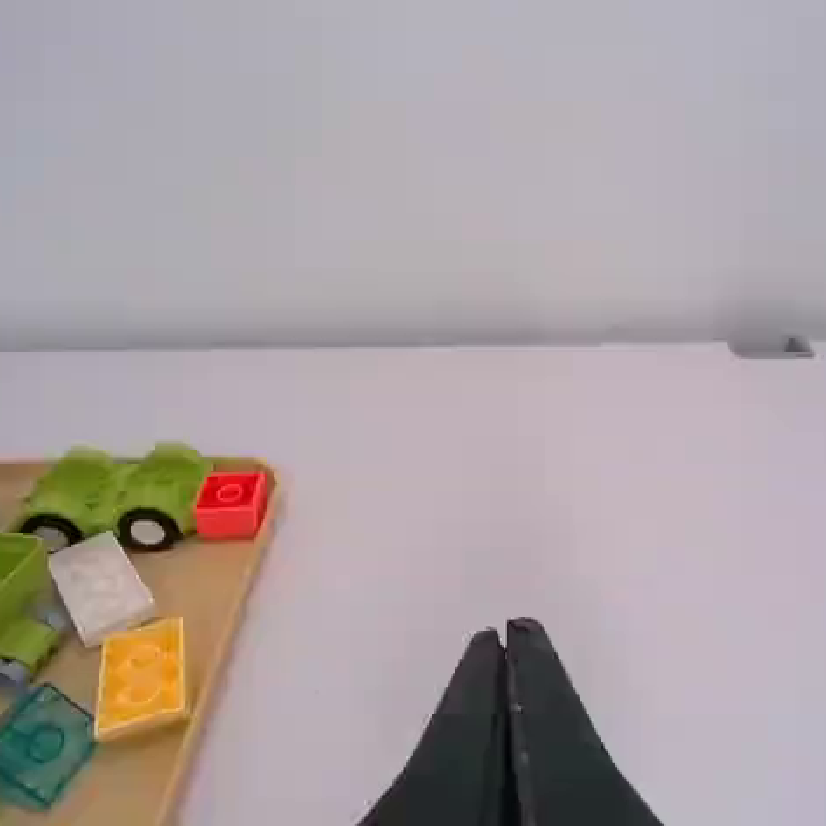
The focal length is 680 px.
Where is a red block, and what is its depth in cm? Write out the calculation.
Location: (230, 502)
Endpoints: (196, 505), (267, 505)
Size in pixels = 267 − 196 = 71 px
True size ≈ 3.6 cm
Depth = focal length × true size / size in pixels = 680 × 3.6 / 71 = 34.5 cm
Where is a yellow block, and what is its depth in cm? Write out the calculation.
Location: (142, 678)
Endpoints: (97, 681), (183, 677)
Size in pixels = √((183 − 97)² + (681 − 677)²) = 86 px
True size ≈ 3.3 cm
Depth = focal length × true size / size in pixels = 680 × 3.3 / 86 = 26.1 cm
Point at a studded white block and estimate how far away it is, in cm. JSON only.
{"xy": [105, 588], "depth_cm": 32.3}
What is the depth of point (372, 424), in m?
0.470
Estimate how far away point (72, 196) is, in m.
0.514
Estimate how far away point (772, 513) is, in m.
0.398
